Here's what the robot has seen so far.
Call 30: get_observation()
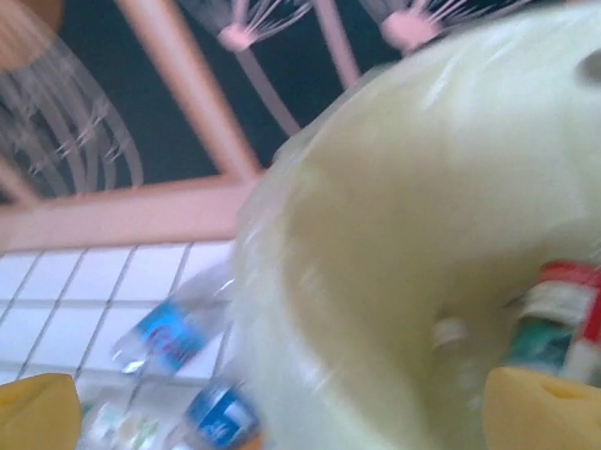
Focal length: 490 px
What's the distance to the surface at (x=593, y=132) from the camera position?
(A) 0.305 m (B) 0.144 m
(A) 0.305 m
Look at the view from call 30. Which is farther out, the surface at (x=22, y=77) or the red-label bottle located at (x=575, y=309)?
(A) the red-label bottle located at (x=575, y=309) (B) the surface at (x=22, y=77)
(B) the surface at (x=22, y=77)
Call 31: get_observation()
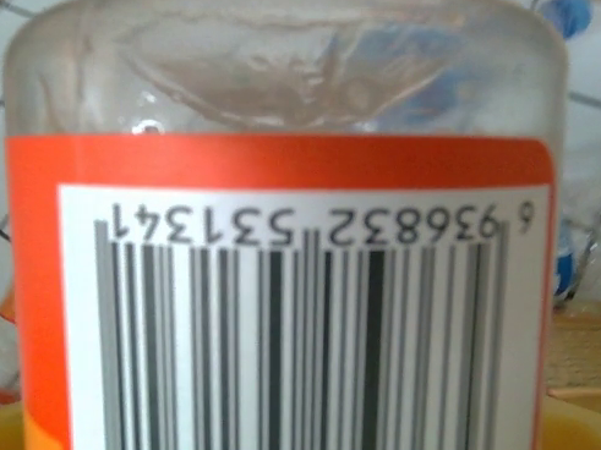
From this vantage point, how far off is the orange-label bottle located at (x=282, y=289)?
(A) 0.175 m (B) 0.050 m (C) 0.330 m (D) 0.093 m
(B) 0.050 m
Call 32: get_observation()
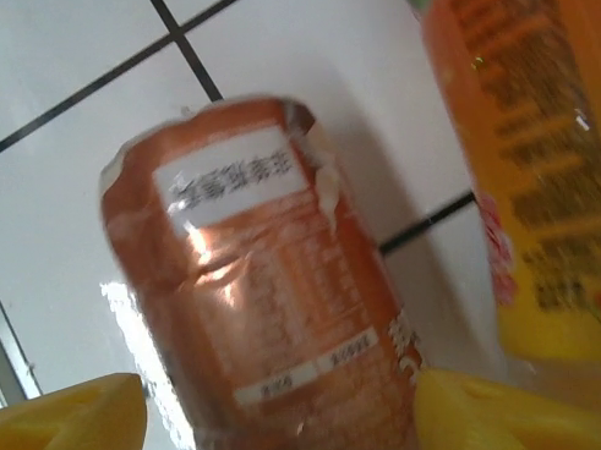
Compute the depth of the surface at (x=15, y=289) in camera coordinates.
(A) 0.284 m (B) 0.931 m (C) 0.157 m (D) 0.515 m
(C) 0.157 m
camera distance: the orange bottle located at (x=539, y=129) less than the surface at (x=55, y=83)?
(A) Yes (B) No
(A) Yes
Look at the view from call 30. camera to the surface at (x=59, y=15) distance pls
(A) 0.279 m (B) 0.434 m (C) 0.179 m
(B) 0.434 m
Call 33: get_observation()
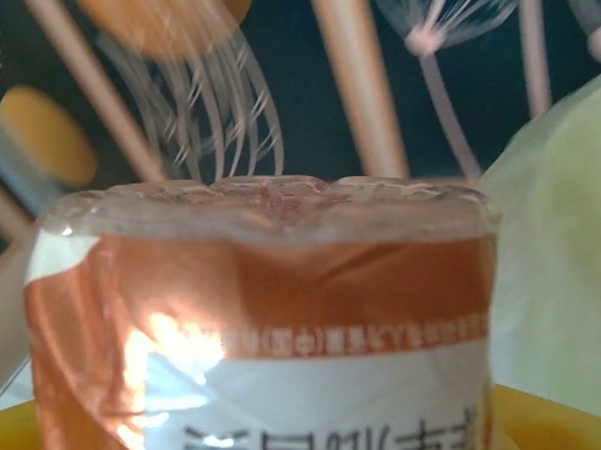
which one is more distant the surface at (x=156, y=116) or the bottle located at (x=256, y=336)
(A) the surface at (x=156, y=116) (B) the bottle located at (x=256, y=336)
(A) the surface at (x=156, y=116)
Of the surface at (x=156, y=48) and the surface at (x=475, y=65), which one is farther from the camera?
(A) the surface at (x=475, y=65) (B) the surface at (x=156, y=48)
(B) the surface at (x=156, y=48)
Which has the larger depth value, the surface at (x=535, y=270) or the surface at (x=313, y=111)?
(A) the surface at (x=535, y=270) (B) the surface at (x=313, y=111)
(B) the surface at (x=313, y=111)
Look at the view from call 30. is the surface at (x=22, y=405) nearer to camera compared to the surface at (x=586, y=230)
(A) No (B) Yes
(B) Yes
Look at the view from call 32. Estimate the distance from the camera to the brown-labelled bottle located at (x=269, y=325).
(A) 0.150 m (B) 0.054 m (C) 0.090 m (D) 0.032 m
(C) 0.090 m
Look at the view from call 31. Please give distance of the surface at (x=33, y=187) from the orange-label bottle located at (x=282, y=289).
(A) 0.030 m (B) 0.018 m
(A) 0.030 m
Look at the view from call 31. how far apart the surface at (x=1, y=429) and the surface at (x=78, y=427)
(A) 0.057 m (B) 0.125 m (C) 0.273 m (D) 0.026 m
(D) 0.026 m
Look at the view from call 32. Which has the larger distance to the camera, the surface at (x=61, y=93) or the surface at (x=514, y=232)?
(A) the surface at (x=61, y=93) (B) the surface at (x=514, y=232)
(A) the surface at (x=61, y=93)
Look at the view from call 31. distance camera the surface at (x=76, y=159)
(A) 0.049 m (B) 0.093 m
(A) 0.049 m
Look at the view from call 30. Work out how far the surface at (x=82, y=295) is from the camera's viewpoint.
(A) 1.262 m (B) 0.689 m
(B) 0.689 m
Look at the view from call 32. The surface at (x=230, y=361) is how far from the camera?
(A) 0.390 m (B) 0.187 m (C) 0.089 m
(C) 0.089 m
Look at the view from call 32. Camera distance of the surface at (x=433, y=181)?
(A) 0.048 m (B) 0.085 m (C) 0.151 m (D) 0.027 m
(C) 0.151 m
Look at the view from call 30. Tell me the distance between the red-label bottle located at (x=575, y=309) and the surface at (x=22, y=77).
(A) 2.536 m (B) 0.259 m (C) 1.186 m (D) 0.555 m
(D) 0.555 m
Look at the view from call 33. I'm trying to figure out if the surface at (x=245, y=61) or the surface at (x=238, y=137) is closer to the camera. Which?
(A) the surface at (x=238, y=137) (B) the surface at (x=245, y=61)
(B) the surface at (x=245, y=61)
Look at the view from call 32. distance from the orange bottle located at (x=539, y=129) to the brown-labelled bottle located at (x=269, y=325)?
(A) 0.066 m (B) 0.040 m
(A) 0.066 m
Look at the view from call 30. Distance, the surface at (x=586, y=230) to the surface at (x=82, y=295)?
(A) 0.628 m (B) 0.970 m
(A) 0.628 m
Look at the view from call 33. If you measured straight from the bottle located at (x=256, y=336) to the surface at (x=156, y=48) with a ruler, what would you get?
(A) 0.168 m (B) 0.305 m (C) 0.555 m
(C) 0.555 m
